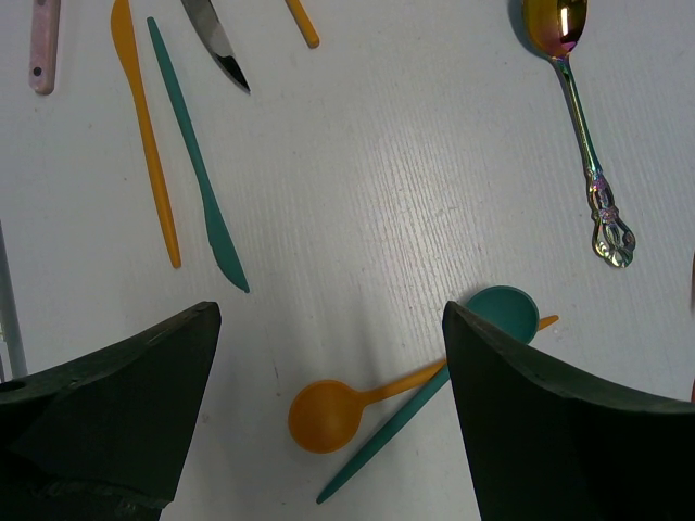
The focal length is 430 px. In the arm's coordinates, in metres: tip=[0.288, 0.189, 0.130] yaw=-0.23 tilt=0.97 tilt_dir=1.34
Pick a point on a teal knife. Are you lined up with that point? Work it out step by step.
Teal knife: pixel (218, 236)
Going straight down, the gripper lands at: (336, 309)
Error right in the picture ≈ -0.075 m
Error up in the picture ≈ 0.045 m
Picture right, in the arm's axes = (cos(yaw), sin(yaw)) = (cos(-0.23), sin(-0.23)) = (0.974, -0.228)
Picture up, in the arm's axes = (-sin(yaw), cos(yaw)) = (0.228, 0.974)
Move = error right · picture right + error up · picture up = -0.075 · (0.974, -0.228) + 0.045 · (0.228, 0.974) = (-0.063, 0.061) m
Goal = tip + move = (0.288, 0.189) + (-0.063, 0.061) = (0.225, 0.250) m
Distance to move = √((-0.063)² + 0.061²) = 0.088 m
Lined up (within 0.02 m)? 0.088 ≥ 0.02, so no
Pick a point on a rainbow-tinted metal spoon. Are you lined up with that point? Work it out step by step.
Rainbow-tinted metal spoon: pixel (556, 22)
Going straight down, the gripper lands at: (336, 309)
Error right in the picture ≈ 0.133 m
Error up in the picture ≈ 0.176 m
Picture right, in the arm's axes = (cos(yaw), sin(yaw)) = (cos(-0.23), sin(-0.23)) = (0.974, -0.228)
Picture up, in the arm's axes = (-sin(yaw), cos(yaw)) = (0.228, 0.974)
Move = error right · picture right + error up · picture up = 0.133 · (0.974, -0.228) + 0.176 · (0.228, 0.974) = (0.170, 0.141) m
Goal = tip + move = (0.288, 0.189) + (0.170, 0.141) = (0.458, 0.330) m
Distance to move = √(0.170² + 0.141²) = 0.221 m
Lined up (within 0.02 m)? 0.221 ≥ 0.02, so no
